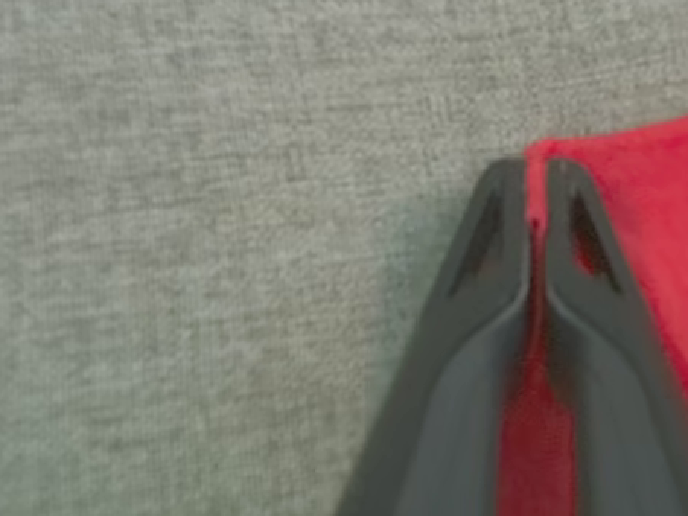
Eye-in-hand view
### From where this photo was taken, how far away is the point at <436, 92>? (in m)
0.089 metres

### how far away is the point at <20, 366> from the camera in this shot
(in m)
0.093 metres

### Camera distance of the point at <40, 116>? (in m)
0.094 metres

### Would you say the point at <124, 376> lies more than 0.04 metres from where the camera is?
Yes

